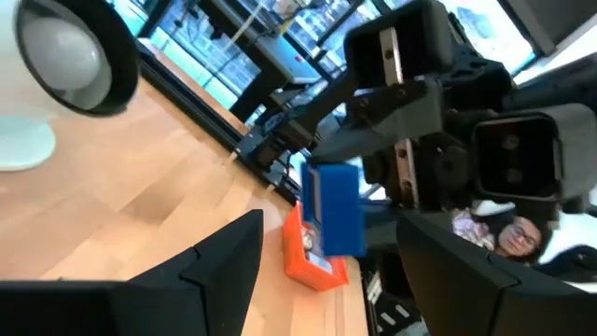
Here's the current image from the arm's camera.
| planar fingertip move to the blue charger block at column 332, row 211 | 0.002 m right / 0.001 m up |
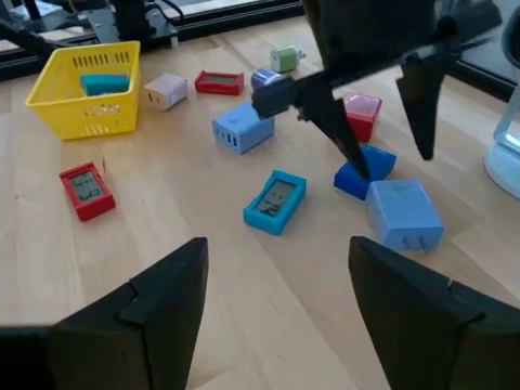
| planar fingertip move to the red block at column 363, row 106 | 0.117 m right / 0.007 m up |
